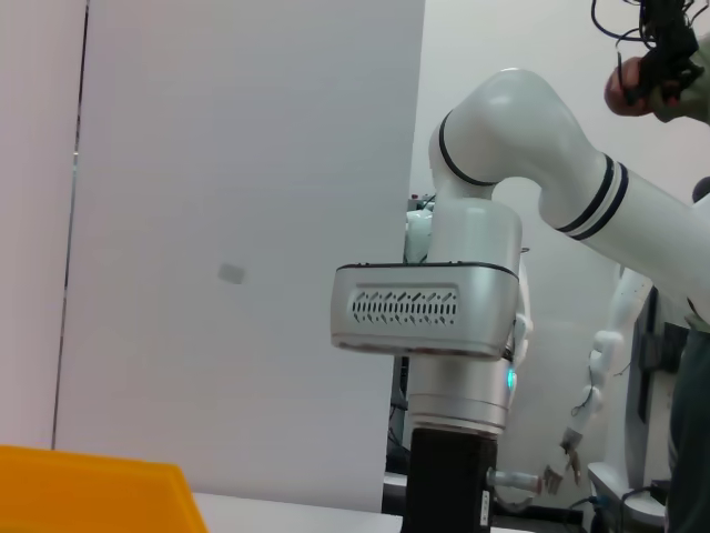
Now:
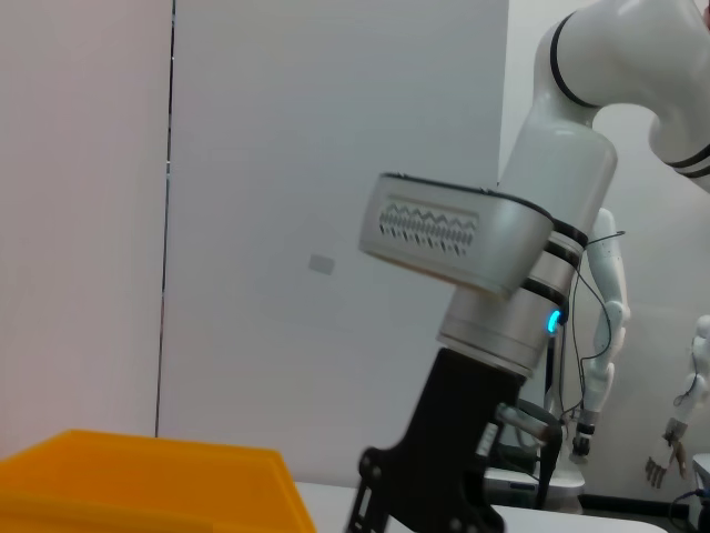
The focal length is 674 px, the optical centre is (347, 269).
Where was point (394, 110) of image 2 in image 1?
[311, 124]
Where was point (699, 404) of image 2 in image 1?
[594, 415]
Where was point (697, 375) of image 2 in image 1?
[592, 387]
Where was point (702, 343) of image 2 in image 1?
[598, 357]
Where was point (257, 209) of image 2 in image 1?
[169, 215]
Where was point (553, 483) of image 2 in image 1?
hidden
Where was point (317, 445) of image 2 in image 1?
[221, 456]
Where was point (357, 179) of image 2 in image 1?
[272, 190]
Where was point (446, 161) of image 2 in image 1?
[360, 178]
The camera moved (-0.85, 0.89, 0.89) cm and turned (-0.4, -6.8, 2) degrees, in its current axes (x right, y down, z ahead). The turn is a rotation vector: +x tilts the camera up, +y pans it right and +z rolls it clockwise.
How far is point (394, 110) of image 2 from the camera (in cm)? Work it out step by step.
Same point in image 1: (311, 124)
Lens distortion: small
With the camera's turn undone = (311, 124) rotated by (0.4, 6.8, -2) degrees = (386, 119)
Disparity in y = 119 − 110 = 9 px, too small to triangulate
Depth ≈ 80.8 cm
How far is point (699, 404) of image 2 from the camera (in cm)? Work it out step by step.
Same point in image 1: (594, 415)
Lens distortion: small
With the camera's turn undone = (594, 415) rotated by (0.4, 6.8, -2) degrees = (694, 407)
Disparity in x = 694 − 699 = -5 px, too small to triangulate
Depth ≈ 228.3 cm
